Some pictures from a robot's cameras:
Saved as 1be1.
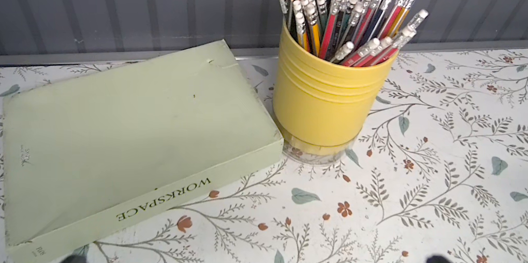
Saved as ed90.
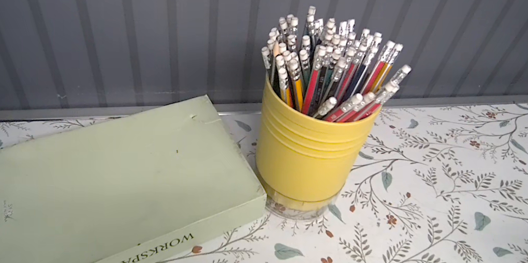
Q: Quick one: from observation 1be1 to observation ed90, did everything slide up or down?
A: down
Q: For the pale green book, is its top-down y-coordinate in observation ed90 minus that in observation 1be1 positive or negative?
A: positive
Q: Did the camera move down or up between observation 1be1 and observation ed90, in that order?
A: up
